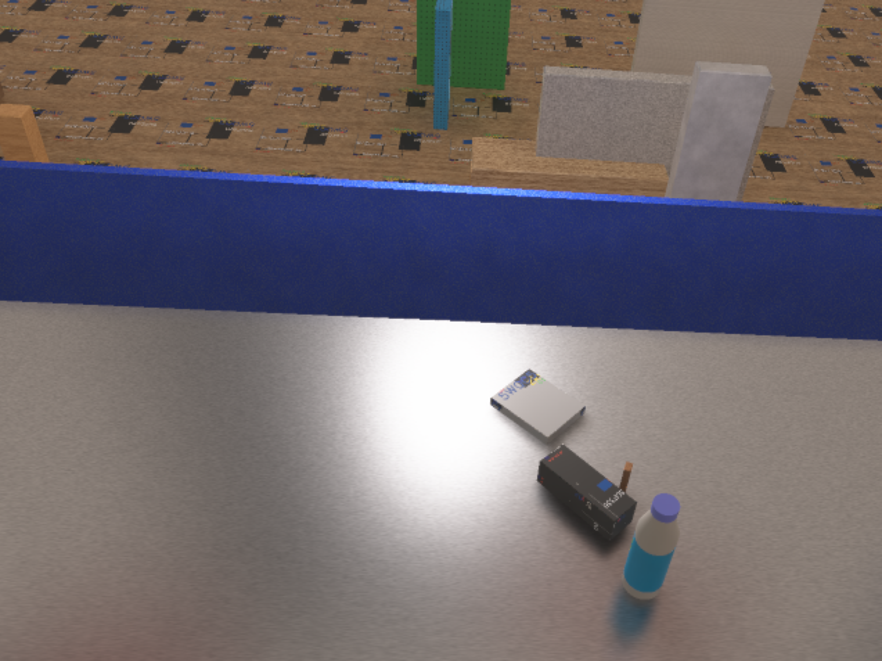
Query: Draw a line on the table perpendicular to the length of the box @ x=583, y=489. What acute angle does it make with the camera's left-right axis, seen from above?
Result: Roughly 42°.
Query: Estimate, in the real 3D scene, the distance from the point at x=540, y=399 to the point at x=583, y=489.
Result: Roughly 7.3 inches.
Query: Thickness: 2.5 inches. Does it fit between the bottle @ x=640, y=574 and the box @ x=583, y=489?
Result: No.
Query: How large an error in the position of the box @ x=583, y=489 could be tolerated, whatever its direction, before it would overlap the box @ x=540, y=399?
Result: Roughly 1.4 inches.
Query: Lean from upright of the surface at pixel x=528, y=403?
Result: Roughly 90°.
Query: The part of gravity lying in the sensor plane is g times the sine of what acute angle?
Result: Roughly 49°.
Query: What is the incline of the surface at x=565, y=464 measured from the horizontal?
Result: Roughly 0°.
